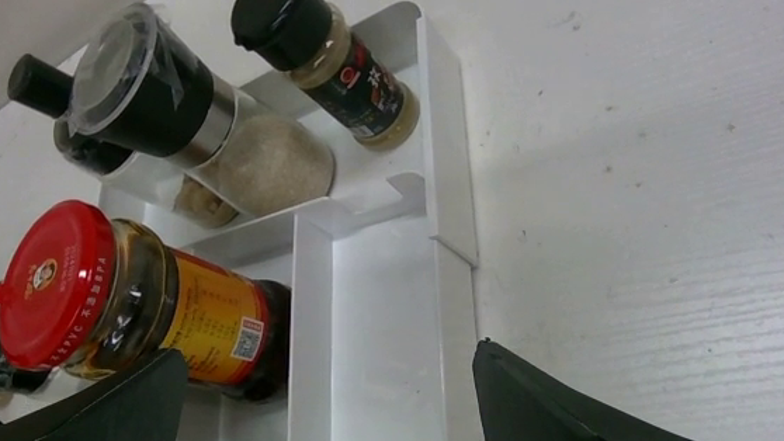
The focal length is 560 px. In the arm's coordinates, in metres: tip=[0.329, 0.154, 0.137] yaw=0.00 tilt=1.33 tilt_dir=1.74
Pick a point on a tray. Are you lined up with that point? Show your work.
Tray: at (377, 429)
Going straight down, the gripper lands at: (457, 403)
Error right in the image ≈ -0.056 m
Error up in the image ≈ 0.000 m
Image right, in the arm's axes = (cos(yaw), sin(yaw)) = (cos(0.00), sin(0.00)) = (1.000, 0.000)
Image up, in the arm's axes = (-sin(yaw), cos(yaw)) = (0.000, 1.000)
Move = error right * image right + error up * image up = -0.056 * (1.000, 0.000) + 0.000 * (0.000, 1.000) = (-0.056, 0.000) m
New position = tip + move = (0.329, 0.154) + (-0.056, 0.000) = (0.273, 0.154) m
Distance to move = sqrt((-0.056)^2 + 0.000^2) = 0.056 m
Lined up (within 0.02 m)? 0.056 >= 0.02, so no
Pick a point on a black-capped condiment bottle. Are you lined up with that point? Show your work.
Black-capped condiment bottle: at (283, 21)
Going straight down, the gripper lands at: (457, 403)
Error right in the image ≈ -0.026 m
Error up in the image ≈ 0.148 m
Image right, in the arm's axes = (cos(yaw), sin(yaw)) = (cos(0.00), sin(0.00)) = (1.000, 0.000)
Image up, in the arm's axes = (-sin(yaw), cos(yaw)) = (0.000, 1.000)
Move = error right * image right + error up * image up = -0.026 * (1.000, 0.000) + 0.148 * (0.000, 1.000) = (-0.026, 0.148) m
New position = tip + move = (0.329, 0.154) + (-0.026, 0.148) = (0.303, 0.302) m
Distance to move = sqrt((-0.026)^2 + 0.148^2) = 0.150 m
Lined up (within 0.02 m)? 0.150 >= 0.02, so no
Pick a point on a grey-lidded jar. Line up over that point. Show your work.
Grey-lidded jar: at (145, 97)
Going straight down, the gripper lands at: (457, 403)
Error right in the image ≈ -0.085 m
Error up in the image ≈ 0.126 m
Image right, in the arm's axes = (cos(yaw), sin(yaw)) = (cos(0.00), sin(0.00)) = (1.000, 0.000)
Image up, in the arm's axes = (-sin(yaw), cos(yaw)) = (0.000, 1.000)
Move = error right * image right + error up * image up = -0.085 * (1.000, 0.000) + 0.126 * (0.000, 1.000) = (-0.085, 0.126) m
New position = tip + move = (0.329, 0.154) + (-0.085, 0.126) = (0.244, 0.280) m
Distance to move = sqrt((-0.085)^2 + 0.126^2) = 0.152 m
Lined up already (within 0.02 m)? 0.152 >= 0.02, so no
